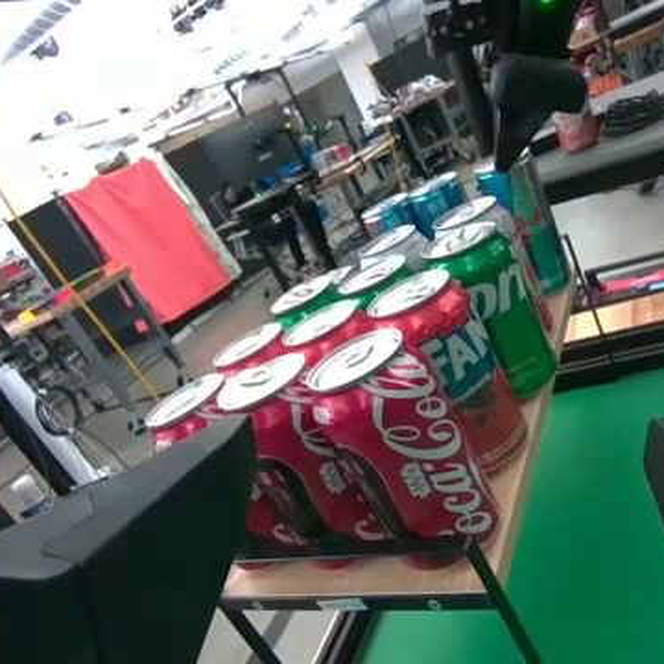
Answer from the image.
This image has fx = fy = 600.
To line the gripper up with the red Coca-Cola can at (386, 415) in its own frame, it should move 16 mm to the left and 74 mm down.
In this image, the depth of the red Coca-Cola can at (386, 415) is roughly 278 mm.
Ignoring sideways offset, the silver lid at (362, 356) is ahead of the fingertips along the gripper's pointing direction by 178 mm.
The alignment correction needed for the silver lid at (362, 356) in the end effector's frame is 28 mm to the left and 55 mm down.
